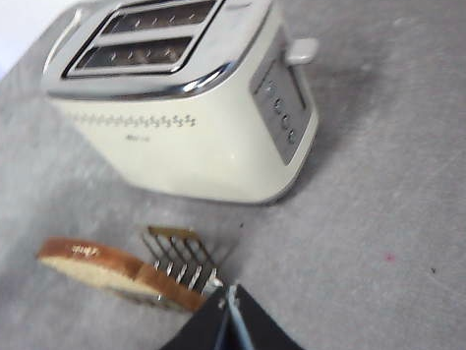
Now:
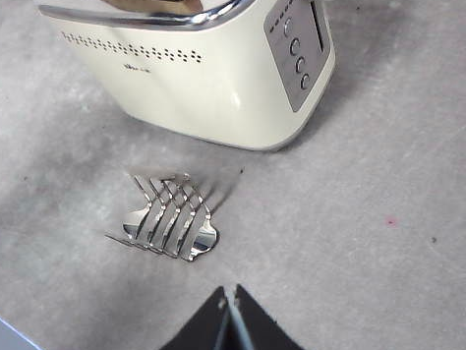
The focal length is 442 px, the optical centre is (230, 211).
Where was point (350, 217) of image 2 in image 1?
[350, 257]
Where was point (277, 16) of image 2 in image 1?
[260, 80]
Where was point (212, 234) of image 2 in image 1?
[219, 286]
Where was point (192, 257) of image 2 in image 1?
hidden
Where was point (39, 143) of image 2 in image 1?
[48, 219]
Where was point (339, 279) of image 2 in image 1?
[346, 318]
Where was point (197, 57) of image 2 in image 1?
[191, 121]
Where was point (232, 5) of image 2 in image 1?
[218, 72]
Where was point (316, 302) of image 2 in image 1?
[326, 343]
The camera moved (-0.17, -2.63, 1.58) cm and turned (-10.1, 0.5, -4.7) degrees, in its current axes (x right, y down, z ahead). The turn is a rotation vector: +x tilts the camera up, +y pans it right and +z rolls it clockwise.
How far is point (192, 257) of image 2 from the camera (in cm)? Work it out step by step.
Same point in image 1: hidden, so can't triangulate
Estimated depth ≈ 43.7 cm
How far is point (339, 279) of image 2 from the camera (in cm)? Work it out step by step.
Same point in image 1: (346, 318)
Lens distortion: small
With the camera's turn undone = (346, 318) rotated by (10.1, -0.5, 4.7) degrees = (333, 247)
Shift in y = 247 − 279 = -32 px
Pixels from centre = 247 − 211 = 36 px
Depth = (focal length × move down − pixels from centre × move ahead) / shift = (442 × (-2.63) − 36 × 1.58) / (-32) = (-1162.46 − 56.88) / (-32) = -1219.34 / (-32) = 38.1 cm
